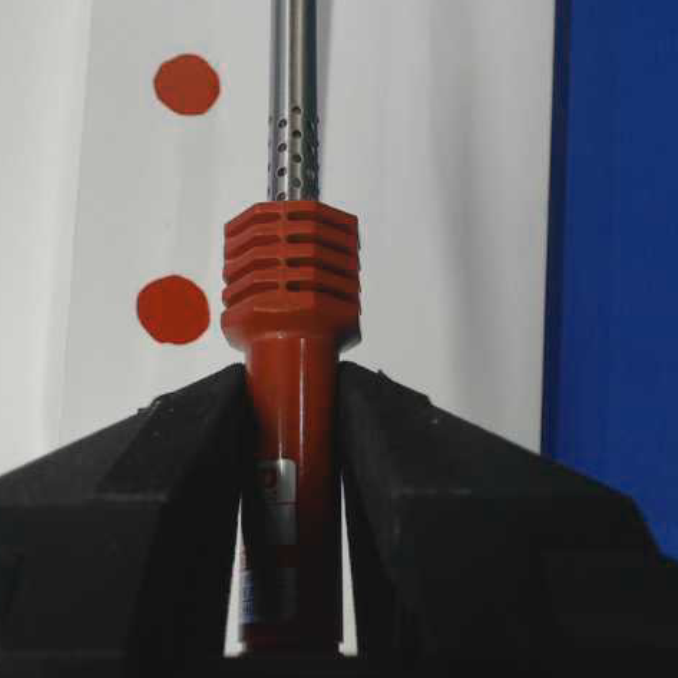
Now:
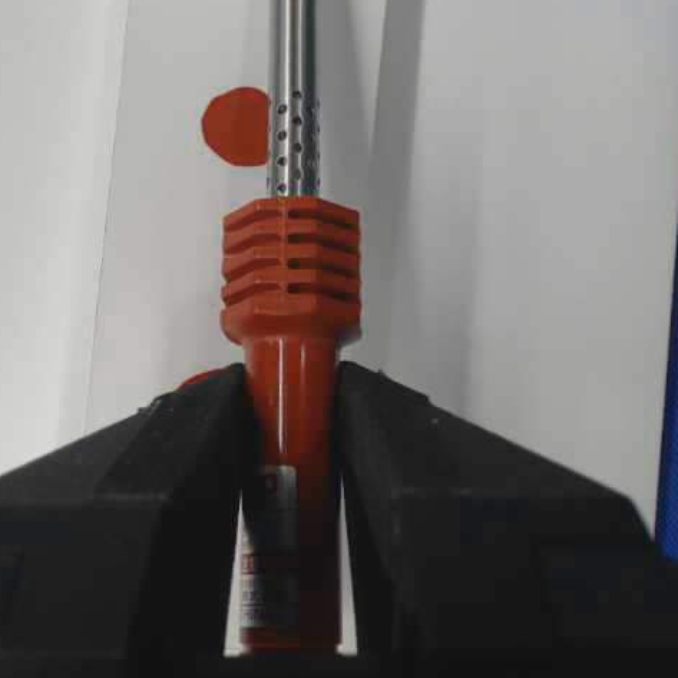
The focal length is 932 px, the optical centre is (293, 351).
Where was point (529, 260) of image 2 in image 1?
[431, 195]
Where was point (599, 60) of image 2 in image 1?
[483, 33]
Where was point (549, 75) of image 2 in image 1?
[442, 46]
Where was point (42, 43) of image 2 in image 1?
[28, 31]
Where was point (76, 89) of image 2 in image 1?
[57, 67]
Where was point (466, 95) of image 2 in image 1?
[374, 63]
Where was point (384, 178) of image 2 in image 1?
hidden
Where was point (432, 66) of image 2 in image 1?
[345, 41]
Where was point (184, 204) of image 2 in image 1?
[143, 150]
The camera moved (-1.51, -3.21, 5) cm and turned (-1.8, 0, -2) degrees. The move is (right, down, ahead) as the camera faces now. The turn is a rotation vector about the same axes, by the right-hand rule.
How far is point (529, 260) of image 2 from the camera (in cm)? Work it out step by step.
Match in image 1: (431, 195)
Lens distortion: small
Corrected for the turn = (431, 195) rotated by (1.8, 0, 2) degrees = (438, 170)
Disparity in x = 438 − 529 = -91 px
Pixels from centre = 438 − 293 = 145 px
Depth = (focal length × move right − pixels from centre × move ahead) / disparity = (932 × (-1.51) − 145 × 5) / (-91) = (-1407.32 − 725) / (-91) = -2132.32 / (-91) = 23.4 cm
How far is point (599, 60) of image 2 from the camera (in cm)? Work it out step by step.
Match in image 1: (483, 33)
Lens distortion: small
Corrected for the turn = (483, 33) rotated by (1.8, 0, 2) degrees = (497, 7)
Disparity in x = 497 − 599 = -102 px
Pixels from centre = 497 − 293 = 204 px
Depth = (focal length × move right − pixels from centre × move ahead) / disparity = (932 × (-1.51) − 204 × 5) / (-102) = (-1407.32 − 1020) / (-102) = -2427.32 / (-102) = 23.8 cm
